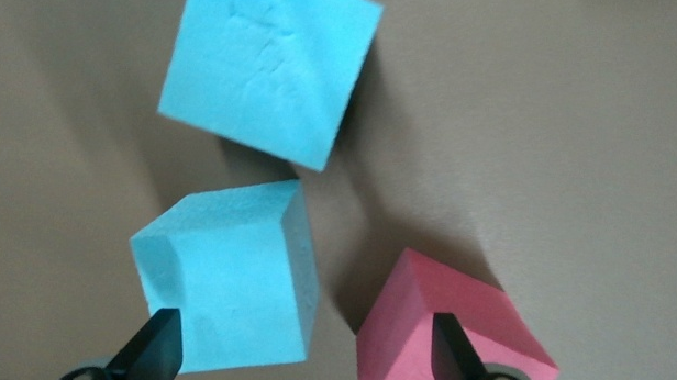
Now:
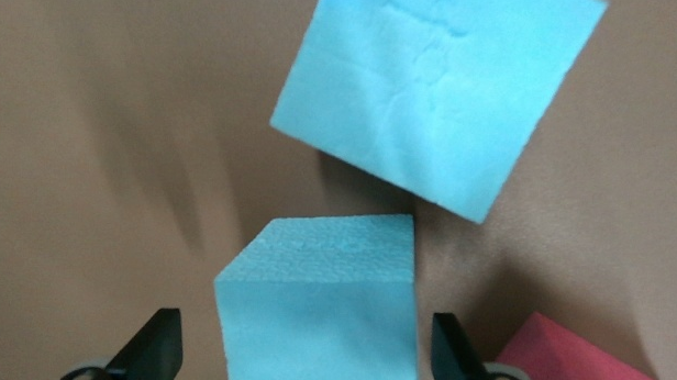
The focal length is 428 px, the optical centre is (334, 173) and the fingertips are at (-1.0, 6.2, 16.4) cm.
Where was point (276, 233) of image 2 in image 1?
[187, 204]
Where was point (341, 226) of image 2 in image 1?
[241, 193]
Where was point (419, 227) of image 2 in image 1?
[307, 190]
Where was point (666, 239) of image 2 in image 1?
[492, 179]
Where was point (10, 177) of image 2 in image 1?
out of view
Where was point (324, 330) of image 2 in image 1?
[220, 267]
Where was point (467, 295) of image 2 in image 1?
[353, 240]
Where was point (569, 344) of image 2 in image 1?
[434, 268]
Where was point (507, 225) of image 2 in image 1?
[374, 181]
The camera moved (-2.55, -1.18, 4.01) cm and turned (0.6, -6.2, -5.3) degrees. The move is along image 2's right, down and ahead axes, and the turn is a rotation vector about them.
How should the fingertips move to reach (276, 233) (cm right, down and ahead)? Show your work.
Same point in image 1: (187, 204)
Lens distortion: small
Without the rotation = (187, 204) rotated by (-0.6, 6.2, 5.3) degrees = (235, 196)
Disparity in x = 235 - 276 = -41 px
Pixels from centre = 235 - 334 = -99 px
Depth = (focal length · move right - pixels from centre · move ahead) / disparity = (428 · (-2.55) - (-99) · 4.01) / (-41) = (-1091.4 - (-396.99)) / (-41) = -694.41 / (-41) = 16.9 cm
Right of the camera = (x - centre x) · depth / focal length = (276 - 334) · 16.9 / 428 = -2.3 cm
Down from the camera = (y - centre y) · depth / focal length = (233 - 173) · 16.9 / 428 = 2.4 cm
Offset = (right, down, depth) - fingertips = (-2.3, 2.4, 16.9) - (-1.0, 6.2, 16.4) = (-1.3, -3.8, 0.5) cm
Would closing now pinch that exact spot? no
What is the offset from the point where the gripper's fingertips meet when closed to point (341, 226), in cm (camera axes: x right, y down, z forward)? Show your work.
Same point in image 1: (241, 193)
Lens distortion: small
Without the rotation = (241, 193) rotated by (-0.6, 6.2, 5.3) degrees = (287, 191)
Disparity in x = 287 - 341 = -54 px
Pixels from centre = 287 - 334 = -47 px
Depth = (focal length · move right - pixels from centre · move ahead) / disparity = (428 · (-2.55) - (-47) · 4.01) / (-54) = (-1091.4 - (-188.47)) / (-54) = -902.93 / (-54) = 16.7 cm
Right of the camera = (x - centre x) · depth / focal length = (341 - 334) · 16.7 / 428 = 0.3 cm
Down from the camera = (y - centre y) · depth / focal length = (226 - 173) · 16.7 / 428 = 2.1 cm
Offset = (right, down, depth) - fingertips = (0.3, 2.1, 16.7) - (-1.0, 6.2, 16.4) = (1.3, -4.1, 0.3) cm
Would closing now pinch that exact spot? no
